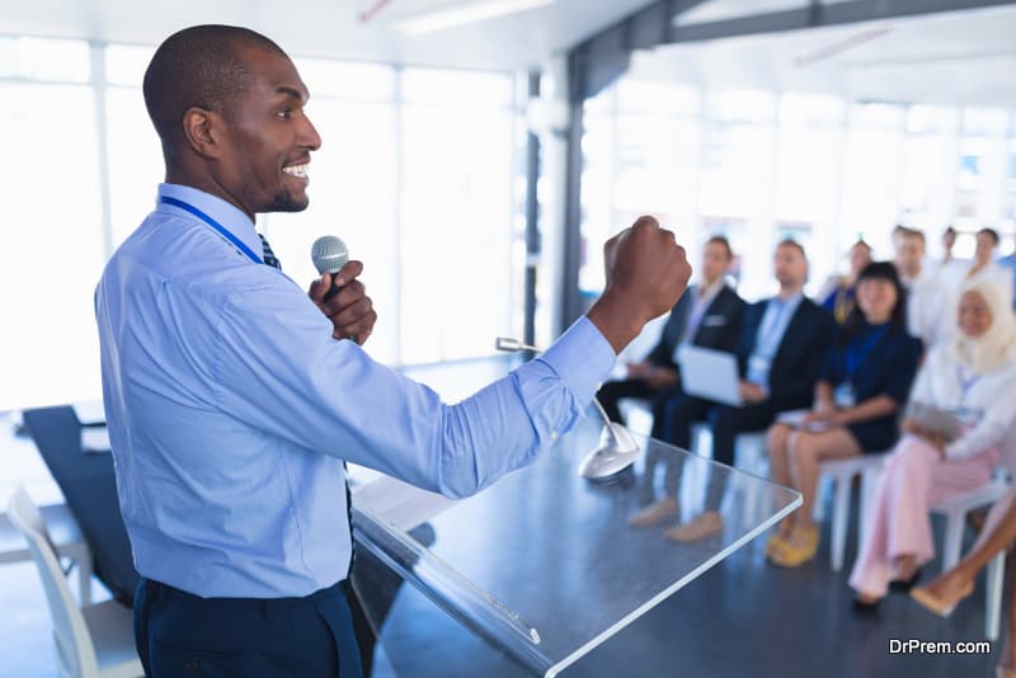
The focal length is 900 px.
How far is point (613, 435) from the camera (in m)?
1.64
